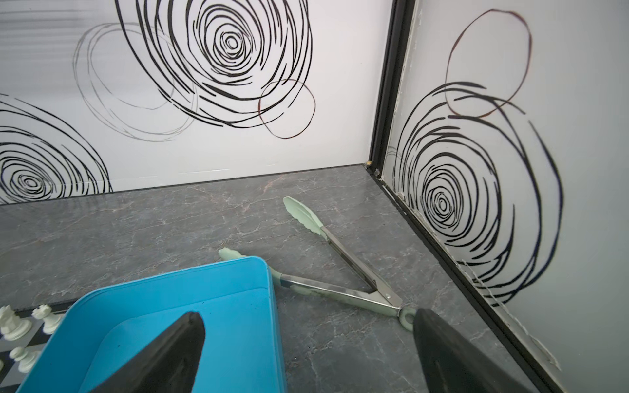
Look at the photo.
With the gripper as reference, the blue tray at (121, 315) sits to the left.
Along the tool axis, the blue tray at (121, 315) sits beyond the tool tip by 10 cm.
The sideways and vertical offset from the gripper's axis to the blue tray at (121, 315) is 20 cm to the left and 13 cm down.
